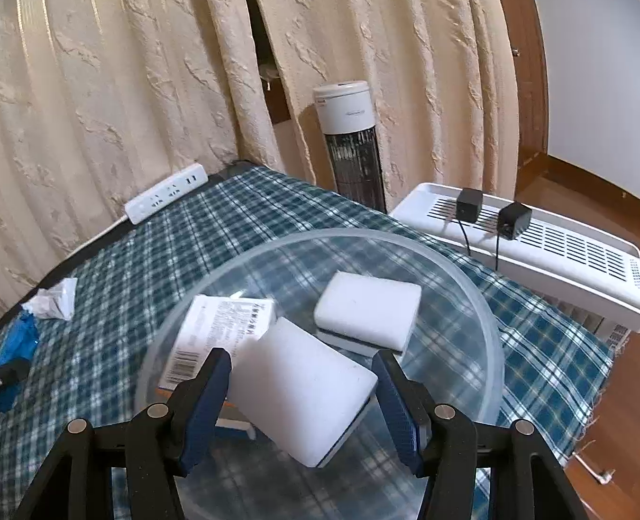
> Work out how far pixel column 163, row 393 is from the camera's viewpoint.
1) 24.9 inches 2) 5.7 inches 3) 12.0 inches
2) 5.7 inches
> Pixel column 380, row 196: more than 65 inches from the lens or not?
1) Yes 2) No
2) No
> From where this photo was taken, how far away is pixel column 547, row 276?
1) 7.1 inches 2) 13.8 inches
2) 13.8 inches
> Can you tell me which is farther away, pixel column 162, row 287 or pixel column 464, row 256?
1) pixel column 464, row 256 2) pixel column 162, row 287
2) pixel column 162, row 287
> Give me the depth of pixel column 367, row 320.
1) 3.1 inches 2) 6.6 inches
2) 6.6 inches
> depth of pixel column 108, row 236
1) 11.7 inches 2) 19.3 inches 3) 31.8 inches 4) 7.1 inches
2) 19.3 inches
